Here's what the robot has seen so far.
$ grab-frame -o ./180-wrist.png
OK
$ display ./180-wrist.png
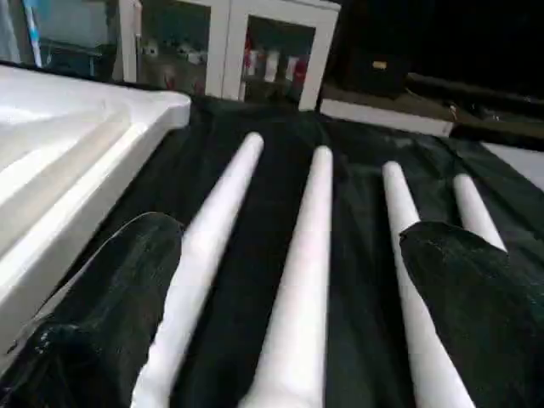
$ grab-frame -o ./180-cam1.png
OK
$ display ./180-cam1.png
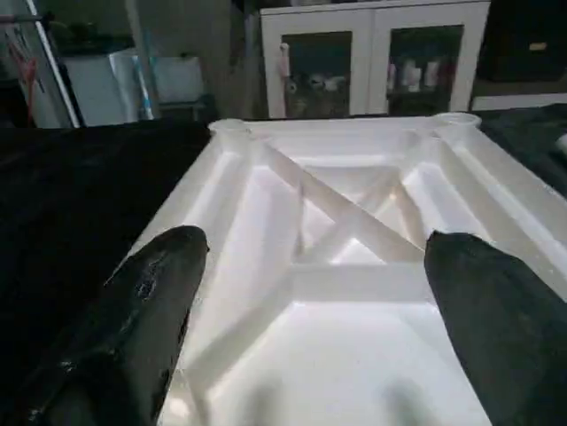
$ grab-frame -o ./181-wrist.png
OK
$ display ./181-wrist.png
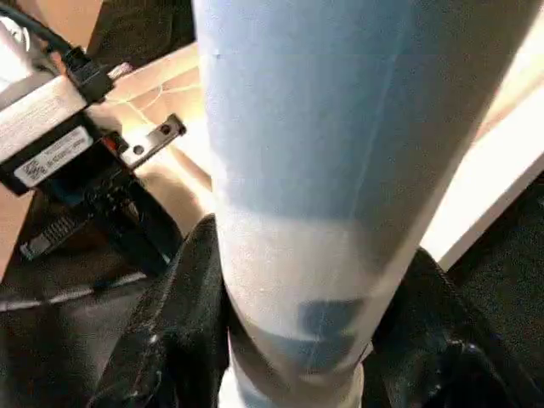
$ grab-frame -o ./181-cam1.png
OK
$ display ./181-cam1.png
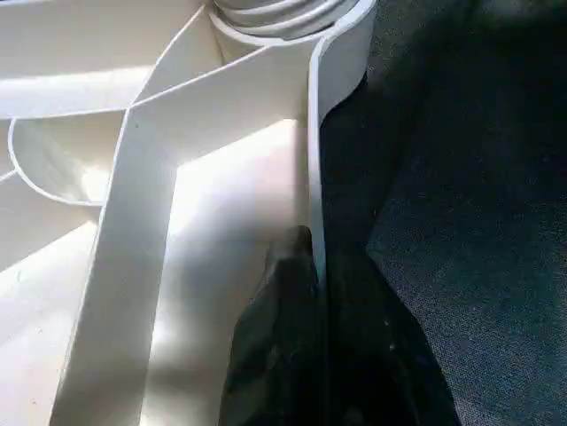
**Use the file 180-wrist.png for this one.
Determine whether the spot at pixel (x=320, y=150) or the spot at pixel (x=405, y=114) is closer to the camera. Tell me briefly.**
The spot at pixel (x=320, y=150) is nearer.

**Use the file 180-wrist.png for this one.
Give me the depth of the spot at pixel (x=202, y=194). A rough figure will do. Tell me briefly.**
Roughly 31 centimetres from the viewpoint.

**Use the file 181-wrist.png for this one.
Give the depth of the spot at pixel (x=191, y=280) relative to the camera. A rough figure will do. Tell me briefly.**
7 centimetres, roughly.

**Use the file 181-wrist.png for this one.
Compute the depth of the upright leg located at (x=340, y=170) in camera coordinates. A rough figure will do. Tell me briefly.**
5 centimetres or so.

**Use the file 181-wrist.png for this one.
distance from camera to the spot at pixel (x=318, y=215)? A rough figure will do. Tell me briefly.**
Estimated at 5 centimetres.

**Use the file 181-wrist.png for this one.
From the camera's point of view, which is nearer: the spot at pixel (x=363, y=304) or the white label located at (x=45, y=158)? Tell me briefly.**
The nearer one is the spot at pixel (x=363, y=304).

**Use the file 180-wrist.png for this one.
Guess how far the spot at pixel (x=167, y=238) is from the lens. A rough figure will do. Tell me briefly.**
Depth: 9 centimetres.

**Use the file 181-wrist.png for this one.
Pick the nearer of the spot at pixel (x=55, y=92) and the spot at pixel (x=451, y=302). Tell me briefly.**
That would be the spot at pixel (x=451, y=302).

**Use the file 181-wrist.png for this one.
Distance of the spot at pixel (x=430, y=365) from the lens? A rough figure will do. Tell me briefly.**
I'd say 7 centimetres.

